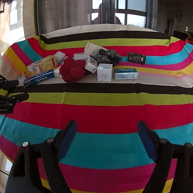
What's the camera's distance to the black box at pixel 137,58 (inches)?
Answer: Estimated at 14.9 in.
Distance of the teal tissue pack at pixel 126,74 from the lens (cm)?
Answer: About 27.1 cm.
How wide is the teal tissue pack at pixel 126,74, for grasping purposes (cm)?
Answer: About 3.4 cm.
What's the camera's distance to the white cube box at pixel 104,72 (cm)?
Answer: Approximately 25.9 cm.
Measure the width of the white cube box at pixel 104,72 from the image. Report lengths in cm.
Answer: Best guess: 4.1 cm.
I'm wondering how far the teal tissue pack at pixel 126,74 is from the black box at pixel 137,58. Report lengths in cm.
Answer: I'd say 16.6 cm.
